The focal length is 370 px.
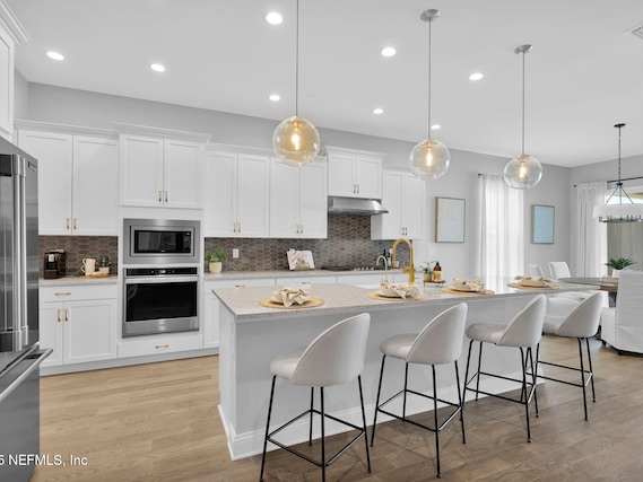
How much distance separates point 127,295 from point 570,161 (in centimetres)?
768

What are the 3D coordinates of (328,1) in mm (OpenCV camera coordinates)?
(46, -1607, 2504)

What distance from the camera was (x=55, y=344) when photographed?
11.2 feet

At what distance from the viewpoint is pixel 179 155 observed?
3.95 m

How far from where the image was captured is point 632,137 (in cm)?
539

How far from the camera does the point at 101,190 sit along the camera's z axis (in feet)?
12.4

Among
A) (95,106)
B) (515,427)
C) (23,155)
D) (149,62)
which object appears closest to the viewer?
(23,155)

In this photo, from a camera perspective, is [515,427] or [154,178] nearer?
[515,427]

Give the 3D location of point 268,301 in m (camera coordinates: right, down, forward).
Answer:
(-0.30, 0.35, 2.13)

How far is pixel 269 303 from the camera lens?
2.09 metres

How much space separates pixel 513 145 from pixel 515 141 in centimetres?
21

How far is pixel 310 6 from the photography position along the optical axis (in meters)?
2.55

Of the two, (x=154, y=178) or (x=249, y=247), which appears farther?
(x=249, y=247)

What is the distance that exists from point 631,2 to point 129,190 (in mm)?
4309

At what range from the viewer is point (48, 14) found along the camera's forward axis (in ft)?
8.87

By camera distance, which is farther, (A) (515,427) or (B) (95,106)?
(B) (95,106)

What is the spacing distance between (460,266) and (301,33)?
15.5 ft

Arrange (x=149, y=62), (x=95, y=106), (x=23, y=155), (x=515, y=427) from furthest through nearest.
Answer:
(x=95, y=106), (x=149, y=62), (x=515, y=427), (x=23, y=155)

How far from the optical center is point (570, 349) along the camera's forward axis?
4.38m

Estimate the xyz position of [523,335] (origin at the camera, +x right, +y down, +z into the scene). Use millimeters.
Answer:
(1317, 618, 2417)

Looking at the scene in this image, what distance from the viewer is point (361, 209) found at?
4937 millimetres

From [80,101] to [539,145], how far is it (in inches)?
248

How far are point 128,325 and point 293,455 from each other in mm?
2344
